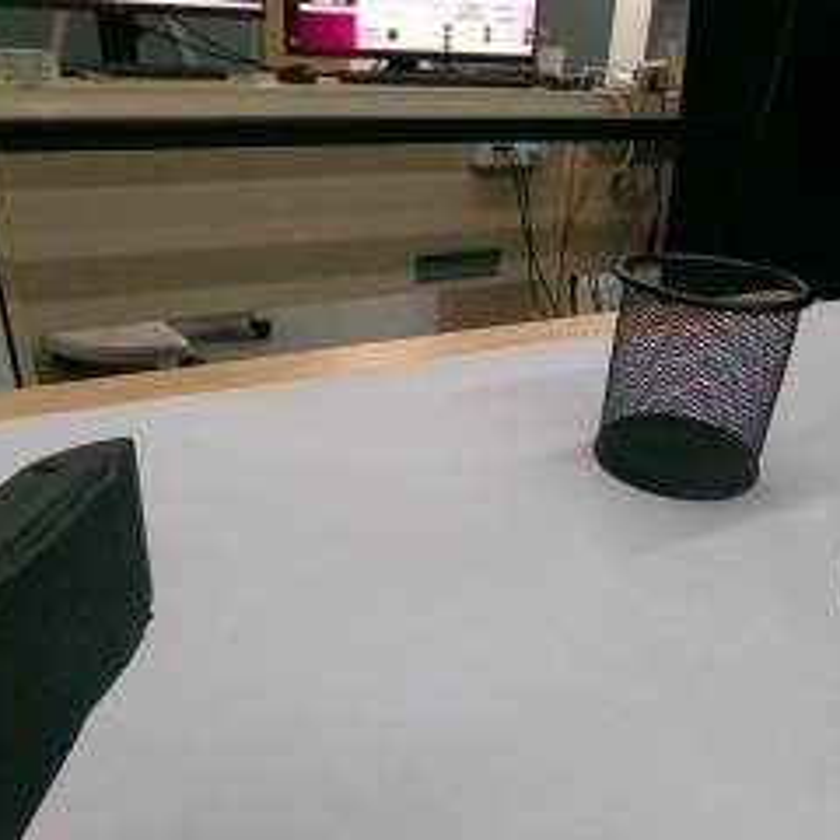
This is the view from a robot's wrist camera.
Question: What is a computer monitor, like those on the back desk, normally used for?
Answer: It is normally used for displaying text, pictures and video from a computer.

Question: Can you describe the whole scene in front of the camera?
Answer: A white tabletop with a wooden edge fills the foreground, with a mesh container standing on the right and a dark gripper part reaching in from the left. Behind it is a desk with computer screens, and cables hang down below the desktop.

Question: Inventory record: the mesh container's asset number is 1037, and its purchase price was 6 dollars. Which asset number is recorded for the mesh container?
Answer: The mesh container's asset number is 1037.

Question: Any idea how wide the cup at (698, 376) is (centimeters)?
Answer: ~7.5 cm

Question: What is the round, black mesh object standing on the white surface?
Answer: It is a mesh pen holder.

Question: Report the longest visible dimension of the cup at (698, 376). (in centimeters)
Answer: ~12.6 cm

